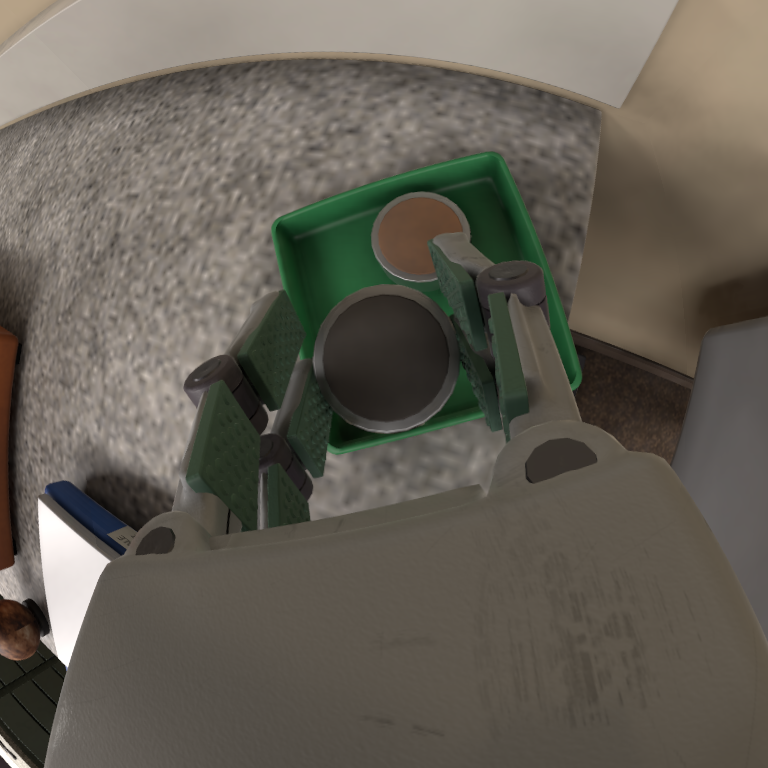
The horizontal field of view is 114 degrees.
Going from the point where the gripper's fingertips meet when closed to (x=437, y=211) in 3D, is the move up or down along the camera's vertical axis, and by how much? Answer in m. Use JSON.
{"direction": "up", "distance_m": 0.080}

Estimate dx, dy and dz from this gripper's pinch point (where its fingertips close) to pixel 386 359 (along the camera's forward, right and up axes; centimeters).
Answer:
(0.7, 0.3, -0.4)

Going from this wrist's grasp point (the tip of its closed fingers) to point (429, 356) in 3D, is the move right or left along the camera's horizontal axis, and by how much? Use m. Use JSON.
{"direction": "right", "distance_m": 0.018}

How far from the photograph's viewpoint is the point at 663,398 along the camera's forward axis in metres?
0.956

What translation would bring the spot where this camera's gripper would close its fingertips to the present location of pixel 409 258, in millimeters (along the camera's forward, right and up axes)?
(67, 15, 53)

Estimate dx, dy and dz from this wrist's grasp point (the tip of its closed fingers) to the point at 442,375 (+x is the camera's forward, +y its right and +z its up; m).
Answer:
(0.004, 0.022, -0.010)

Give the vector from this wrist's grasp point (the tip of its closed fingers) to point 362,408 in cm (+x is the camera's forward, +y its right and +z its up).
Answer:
(0.8, -0.6, -2.1)

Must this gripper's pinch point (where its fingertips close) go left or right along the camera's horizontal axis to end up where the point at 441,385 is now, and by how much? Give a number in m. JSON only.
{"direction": "right", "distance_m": 0.022}

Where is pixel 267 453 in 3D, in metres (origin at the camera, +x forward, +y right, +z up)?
(0.107, -0.034, -0.020)

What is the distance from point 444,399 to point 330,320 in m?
0.050

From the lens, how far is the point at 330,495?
23.0cm

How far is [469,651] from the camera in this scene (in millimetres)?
25

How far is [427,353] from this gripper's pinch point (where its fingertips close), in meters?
0.018

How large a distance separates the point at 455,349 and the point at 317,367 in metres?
0.050

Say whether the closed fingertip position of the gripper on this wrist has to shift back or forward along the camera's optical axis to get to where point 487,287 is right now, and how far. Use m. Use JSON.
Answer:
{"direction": "back", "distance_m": 0.049}

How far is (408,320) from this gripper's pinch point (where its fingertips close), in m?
0.015

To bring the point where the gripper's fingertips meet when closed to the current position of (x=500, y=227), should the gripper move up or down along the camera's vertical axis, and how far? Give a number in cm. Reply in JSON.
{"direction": "up", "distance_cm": 8.0}

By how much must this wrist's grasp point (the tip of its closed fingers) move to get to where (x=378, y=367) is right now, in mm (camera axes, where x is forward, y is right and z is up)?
(7, 0, -7)

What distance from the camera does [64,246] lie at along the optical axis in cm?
27.7

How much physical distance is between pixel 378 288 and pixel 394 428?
51mm
